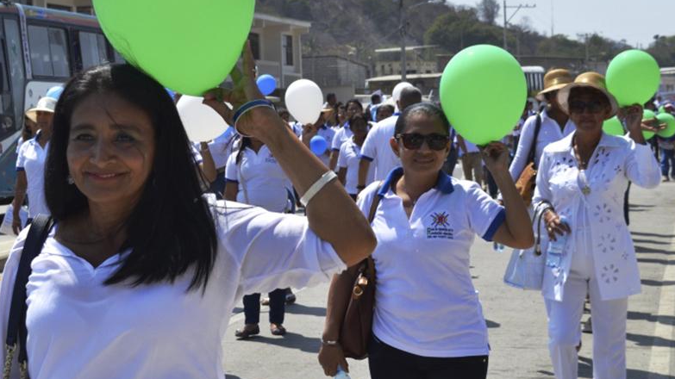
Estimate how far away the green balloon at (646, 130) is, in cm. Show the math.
Endpoints: (649, 109), (647, 139)
True size ≈ 20.3 cm
Size in the image = √((649 - 647)² + (139 - 109)²) = 30 px
Focal length ≈ 1160 px
Distance from the camera = focal length × true size / size in the image = 1160 × 20.3 / 30 = 784.9 cm
